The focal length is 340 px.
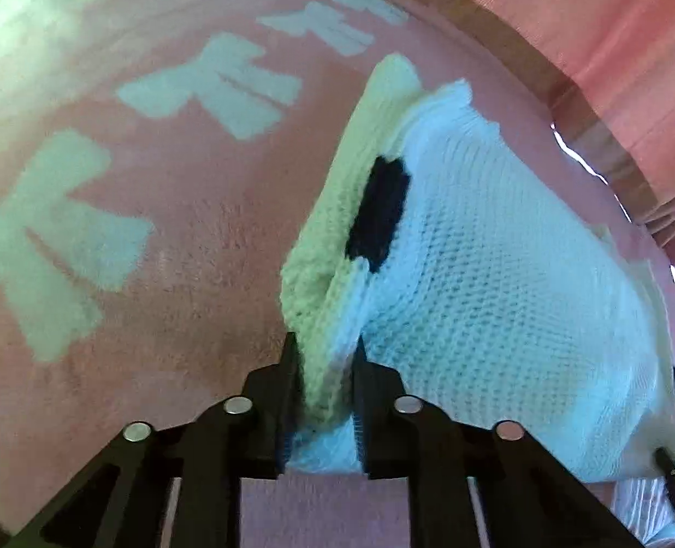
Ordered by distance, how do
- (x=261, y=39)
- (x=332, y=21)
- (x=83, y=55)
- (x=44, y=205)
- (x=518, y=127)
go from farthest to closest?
(x=518, y=127), (x=332, y=21), (x=261, y=39), (x=83, y=55), (x=44, y=205)

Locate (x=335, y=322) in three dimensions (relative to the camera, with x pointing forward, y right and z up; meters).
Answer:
(0.108, -0.001, -0.016)

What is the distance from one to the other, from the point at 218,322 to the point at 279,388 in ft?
0.180

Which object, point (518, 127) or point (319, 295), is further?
point (518, 127)

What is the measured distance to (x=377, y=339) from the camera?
140mm

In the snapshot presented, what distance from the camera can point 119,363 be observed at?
10.7 cm

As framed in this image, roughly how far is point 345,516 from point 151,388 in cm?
9.7

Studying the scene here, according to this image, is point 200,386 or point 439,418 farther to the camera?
point 200,386

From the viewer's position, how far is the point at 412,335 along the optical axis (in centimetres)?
14.7

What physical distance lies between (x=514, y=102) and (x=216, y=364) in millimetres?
459

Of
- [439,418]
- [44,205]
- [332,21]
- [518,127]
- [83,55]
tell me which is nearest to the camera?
[439,418]

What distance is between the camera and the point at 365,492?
12.6cm

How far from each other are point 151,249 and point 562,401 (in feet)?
0.792

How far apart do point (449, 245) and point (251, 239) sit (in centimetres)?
10.1

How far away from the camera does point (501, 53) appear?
37.2 cm

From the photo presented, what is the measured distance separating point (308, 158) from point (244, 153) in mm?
37

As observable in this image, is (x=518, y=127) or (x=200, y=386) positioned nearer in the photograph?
(x=200, y=386)

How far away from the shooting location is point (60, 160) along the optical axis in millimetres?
120

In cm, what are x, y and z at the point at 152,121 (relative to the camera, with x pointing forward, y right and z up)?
(14.9, -9.9, 8.2)

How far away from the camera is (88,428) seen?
9.2cm

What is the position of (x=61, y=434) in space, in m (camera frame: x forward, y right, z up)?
(0.086, -0.104, -0.064)

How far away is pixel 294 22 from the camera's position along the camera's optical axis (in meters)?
0.238

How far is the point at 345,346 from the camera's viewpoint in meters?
0.106
